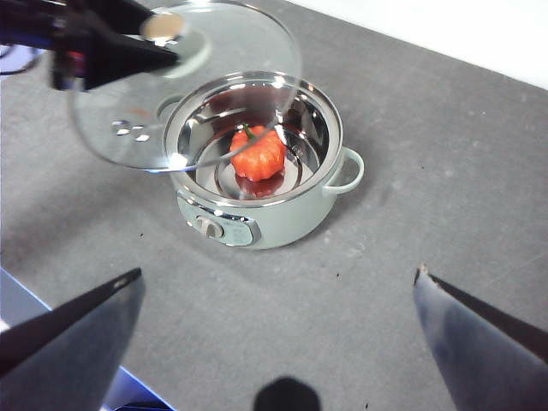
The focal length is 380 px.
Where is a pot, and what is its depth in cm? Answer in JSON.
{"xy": [236, 211], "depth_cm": 45.6}
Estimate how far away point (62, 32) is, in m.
0.343
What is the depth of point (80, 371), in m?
0.094
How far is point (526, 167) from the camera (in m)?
0.630
